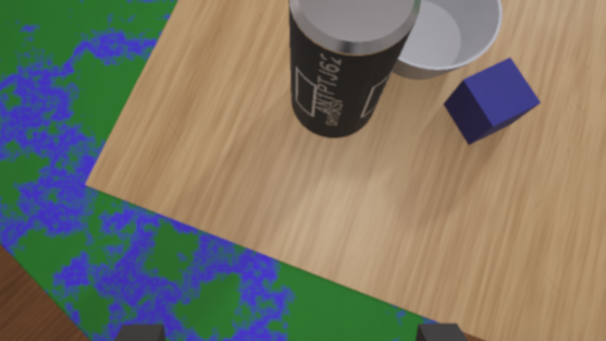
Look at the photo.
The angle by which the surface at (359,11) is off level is 0 degrees.
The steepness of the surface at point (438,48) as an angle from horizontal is 0 degrees.
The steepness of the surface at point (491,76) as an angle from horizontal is 0 degrees.
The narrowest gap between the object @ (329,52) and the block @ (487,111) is 5.4 cm.
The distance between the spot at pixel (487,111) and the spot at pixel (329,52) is 13.8 cm.
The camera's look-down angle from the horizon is 74 degrees.
